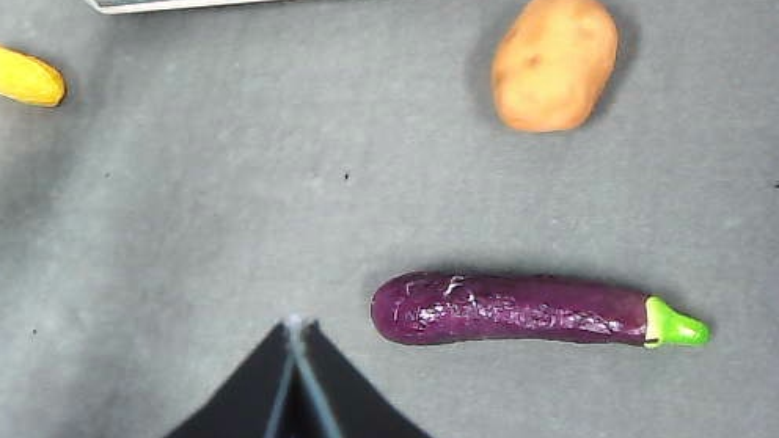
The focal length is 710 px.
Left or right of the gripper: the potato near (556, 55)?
right
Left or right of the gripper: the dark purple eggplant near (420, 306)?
right
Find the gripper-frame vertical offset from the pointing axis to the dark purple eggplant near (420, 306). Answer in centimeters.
12.4 centimeters down
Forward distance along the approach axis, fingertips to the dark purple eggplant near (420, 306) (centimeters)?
around 23.0 centimeters
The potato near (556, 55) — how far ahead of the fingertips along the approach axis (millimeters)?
around 286 millimeters
